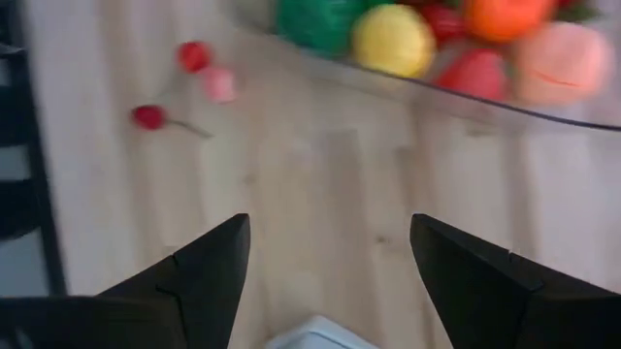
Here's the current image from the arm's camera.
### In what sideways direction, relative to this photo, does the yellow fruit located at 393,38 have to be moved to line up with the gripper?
left

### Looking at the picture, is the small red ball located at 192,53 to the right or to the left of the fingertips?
left

